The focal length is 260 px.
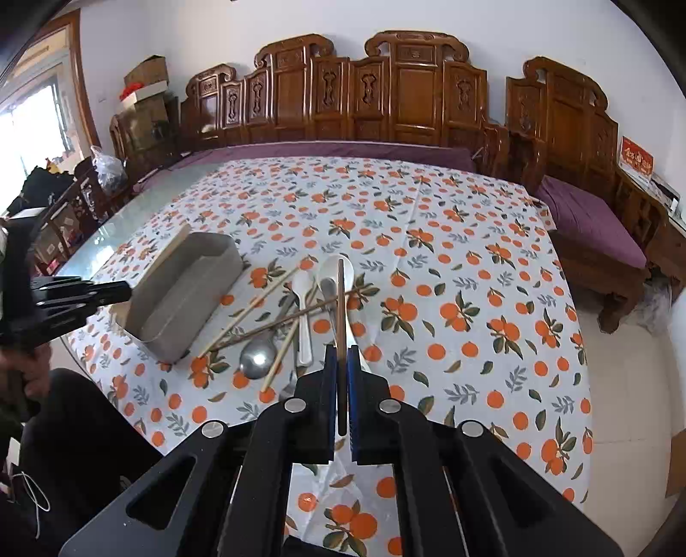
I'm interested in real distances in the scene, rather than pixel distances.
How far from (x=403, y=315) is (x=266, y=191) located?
47.3cm

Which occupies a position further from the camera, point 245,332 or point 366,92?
point 366,92

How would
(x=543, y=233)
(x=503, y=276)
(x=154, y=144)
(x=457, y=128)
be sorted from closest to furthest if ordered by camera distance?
(x=503, y=276)
(x=543, y=233)
(x=457, y=128)
(x=154, y=144)

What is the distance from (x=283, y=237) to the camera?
45.5 centimetres

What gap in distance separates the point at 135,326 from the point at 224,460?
1.251 ft

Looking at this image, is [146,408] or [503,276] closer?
[146,408]

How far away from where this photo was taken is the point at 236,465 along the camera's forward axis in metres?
0.065

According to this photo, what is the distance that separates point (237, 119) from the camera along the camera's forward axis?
1.401m

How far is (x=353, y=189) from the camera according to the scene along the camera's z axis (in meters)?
0.567

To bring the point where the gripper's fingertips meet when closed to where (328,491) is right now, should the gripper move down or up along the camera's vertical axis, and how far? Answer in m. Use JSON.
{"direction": "down", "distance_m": 0.146}

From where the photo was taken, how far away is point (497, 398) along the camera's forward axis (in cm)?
23.0

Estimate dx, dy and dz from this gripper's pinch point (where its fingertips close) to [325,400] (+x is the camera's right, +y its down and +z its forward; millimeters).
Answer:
(-7, 2, -43)

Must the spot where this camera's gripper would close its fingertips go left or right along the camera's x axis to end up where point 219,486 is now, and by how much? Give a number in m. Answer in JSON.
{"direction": "left", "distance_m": 0.035}

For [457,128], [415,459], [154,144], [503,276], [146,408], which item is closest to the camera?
[415,459]

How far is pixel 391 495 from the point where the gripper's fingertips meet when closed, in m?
0.162

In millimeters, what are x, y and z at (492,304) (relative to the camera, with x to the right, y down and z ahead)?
(205, 21, 317)

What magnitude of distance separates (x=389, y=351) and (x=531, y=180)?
74.5 cm

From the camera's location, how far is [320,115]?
4.052 ft

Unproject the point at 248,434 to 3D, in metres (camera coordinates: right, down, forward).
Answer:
(-0.030, 0.047, 0.072)

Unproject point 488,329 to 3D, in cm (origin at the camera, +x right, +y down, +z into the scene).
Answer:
(18.4, 5.0, 29.2)

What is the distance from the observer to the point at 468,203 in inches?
19.83

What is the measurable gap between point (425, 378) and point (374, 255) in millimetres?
208

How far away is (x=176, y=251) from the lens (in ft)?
1.260

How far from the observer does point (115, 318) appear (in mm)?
258

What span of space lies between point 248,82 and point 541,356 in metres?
1.911

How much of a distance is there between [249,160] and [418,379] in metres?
0.895

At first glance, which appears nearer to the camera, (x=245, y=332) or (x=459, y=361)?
(x=459, y=361)
